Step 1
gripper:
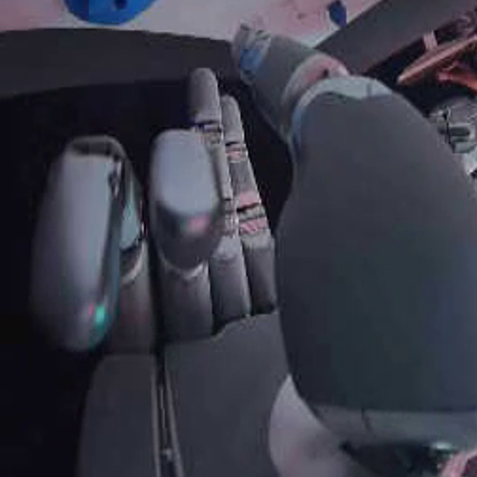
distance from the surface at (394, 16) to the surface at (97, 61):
43.9 centimeters.
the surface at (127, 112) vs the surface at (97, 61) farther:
The surface at (127, 112).
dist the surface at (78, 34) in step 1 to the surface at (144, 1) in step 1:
7.6 centimeters.
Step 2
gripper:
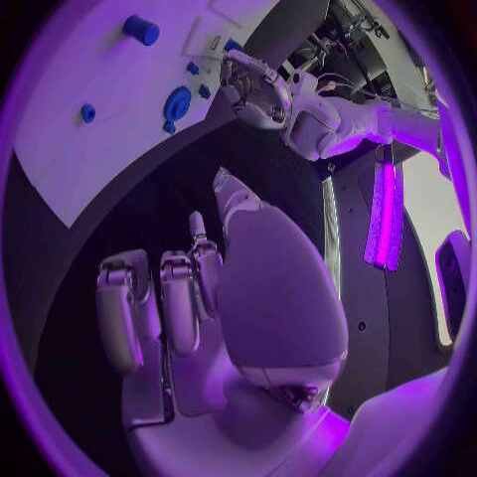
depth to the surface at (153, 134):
20.1 centimeters.
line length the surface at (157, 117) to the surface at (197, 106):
12.6 centimeters.
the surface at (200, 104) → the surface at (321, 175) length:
306.1 centimeters.
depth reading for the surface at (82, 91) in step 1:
21.9 centimeters.
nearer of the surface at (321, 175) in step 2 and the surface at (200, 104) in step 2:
The surface at (200, 104) in step 2.
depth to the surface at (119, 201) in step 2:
24.2 centimeters.
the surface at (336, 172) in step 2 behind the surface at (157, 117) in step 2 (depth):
216.2 centimeters.
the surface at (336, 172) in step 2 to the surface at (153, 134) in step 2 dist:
338.6 centimeters.
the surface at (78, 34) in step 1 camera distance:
15.3 centimeters.
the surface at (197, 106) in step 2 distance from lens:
25.8 centimeters.
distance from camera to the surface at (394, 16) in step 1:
29.7 centimeters.
